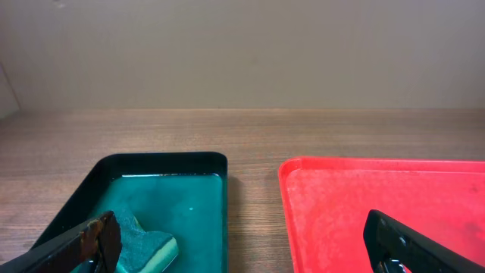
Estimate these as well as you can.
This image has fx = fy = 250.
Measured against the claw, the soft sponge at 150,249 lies left.
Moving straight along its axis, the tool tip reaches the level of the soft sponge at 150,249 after 9.2 cm.
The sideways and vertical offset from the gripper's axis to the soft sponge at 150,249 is 8.9 cm to the left and 12.7 cm down.
